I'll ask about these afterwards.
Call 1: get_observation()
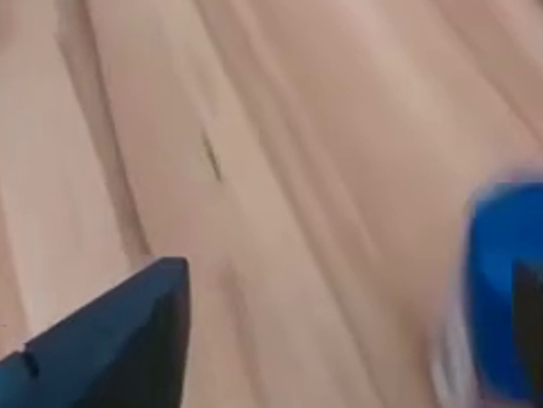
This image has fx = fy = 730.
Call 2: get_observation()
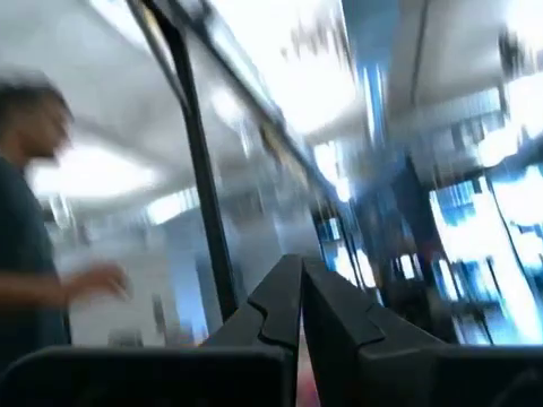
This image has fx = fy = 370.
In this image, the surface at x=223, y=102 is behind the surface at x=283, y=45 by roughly 48.8 centimeters.
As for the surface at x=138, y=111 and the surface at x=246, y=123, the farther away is the surface at x=246, y=123.
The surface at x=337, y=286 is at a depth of 8.2 centimeters.
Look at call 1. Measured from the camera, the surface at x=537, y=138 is 32.3 centimeters away.
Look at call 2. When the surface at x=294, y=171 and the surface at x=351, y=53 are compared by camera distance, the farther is the surface at x=294, y=171.
